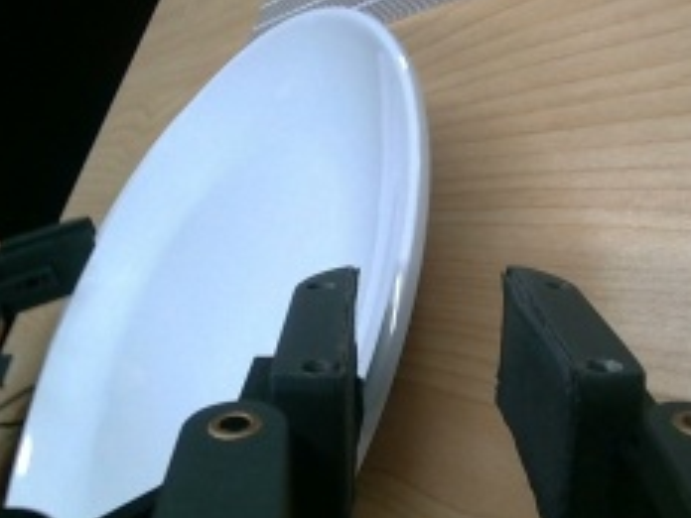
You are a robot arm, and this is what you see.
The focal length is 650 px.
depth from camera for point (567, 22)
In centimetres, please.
16.3 cm

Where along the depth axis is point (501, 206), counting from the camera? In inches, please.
6.2 in

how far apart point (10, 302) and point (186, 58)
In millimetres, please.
184 mm

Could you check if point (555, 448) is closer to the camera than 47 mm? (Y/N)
N

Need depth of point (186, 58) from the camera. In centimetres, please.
38.1 cm

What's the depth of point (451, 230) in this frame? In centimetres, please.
16.7 cm

